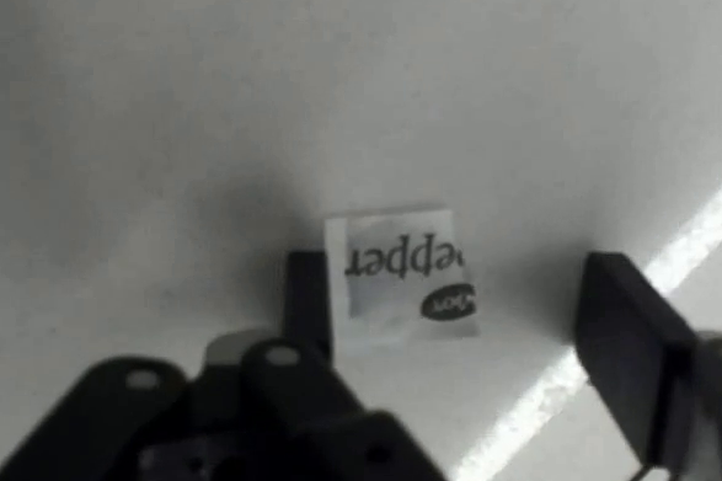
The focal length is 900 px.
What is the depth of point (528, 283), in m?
0.169
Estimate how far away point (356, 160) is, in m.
0.163
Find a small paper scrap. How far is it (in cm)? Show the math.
Pixel: (402, 293)
Edge pixels: (395, 213), (407, 340)
Size in the image = √((407 − 395)² + (340 − 213)²) = 128 px
Actual size ≈ 2.4 cm
Distance from the camera = focal length × actual size / size in the image = 900 × 2.4 / 128 = 16.9 cm
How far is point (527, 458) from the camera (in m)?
0.177
